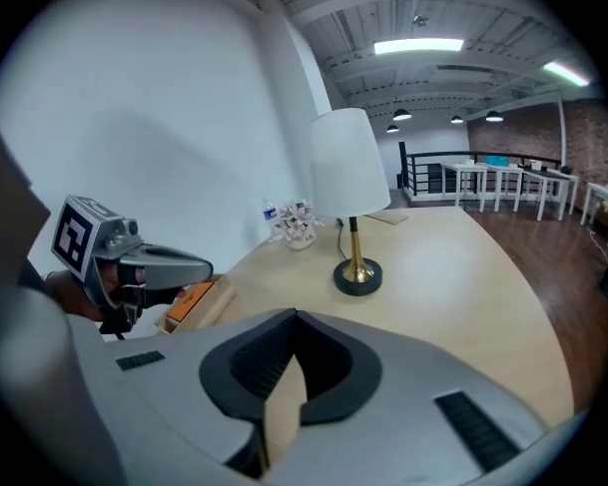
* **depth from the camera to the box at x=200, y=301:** 325 mm
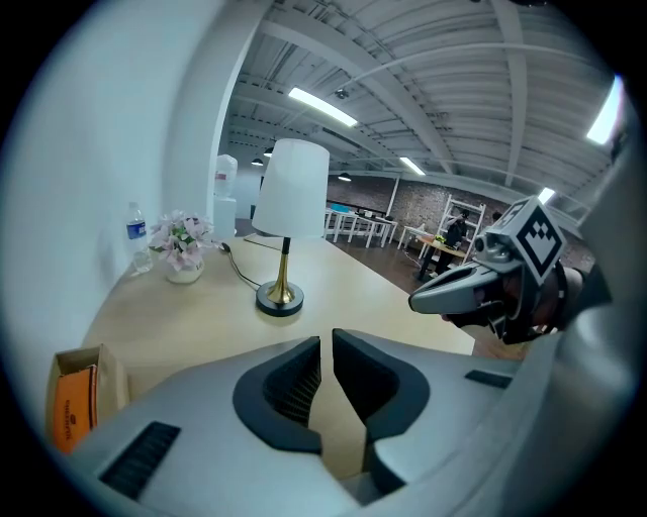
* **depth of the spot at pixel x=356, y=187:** 5621 mm
